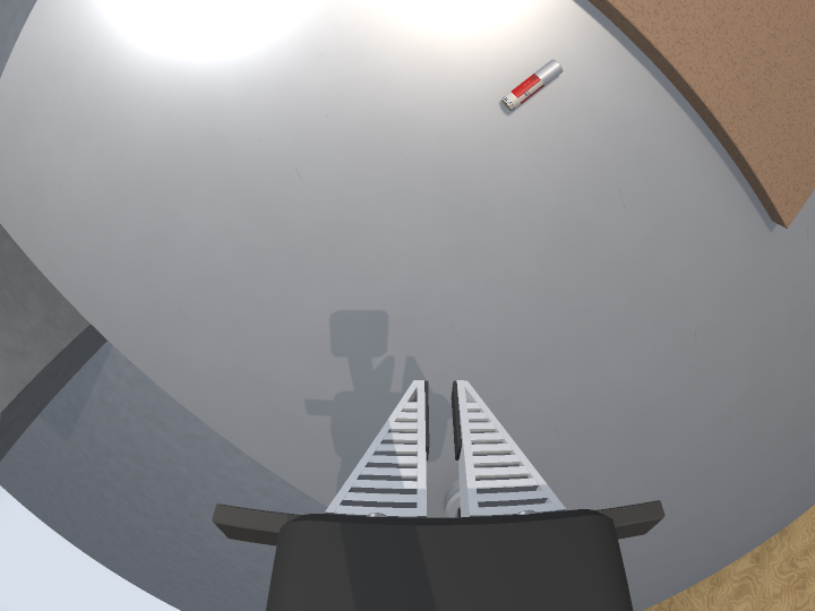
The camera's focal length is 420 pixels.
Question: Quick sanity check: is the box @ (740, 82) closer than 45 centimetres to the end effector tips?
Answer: yes

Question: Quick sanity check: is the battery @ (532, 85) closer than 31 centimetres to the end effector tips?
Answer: yes

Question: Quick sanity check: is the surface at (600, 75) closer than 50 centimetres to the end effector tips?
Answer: yes

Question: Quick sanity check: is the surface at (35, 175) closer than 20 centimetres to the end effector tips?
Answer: no

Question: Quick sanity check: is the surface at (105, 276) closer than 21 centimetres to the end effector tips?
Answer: no

